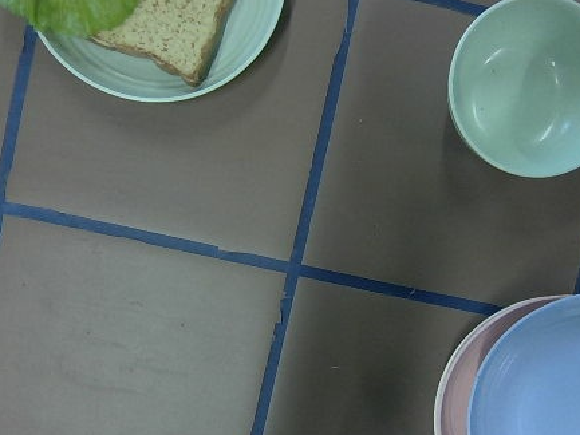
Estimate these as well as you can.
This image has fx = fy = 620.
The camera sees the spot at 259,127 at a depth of 51.0 centimetres.
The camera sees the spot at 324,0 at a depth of 50.9 centimetres.
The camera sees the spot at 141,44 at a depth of 46.7 centimetres.
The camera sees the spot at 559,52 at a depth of 48.6 centimetres.
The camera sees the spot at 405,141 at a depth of 51.2 centimetres.
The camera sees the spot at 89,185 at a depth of 50.9 centimetres.
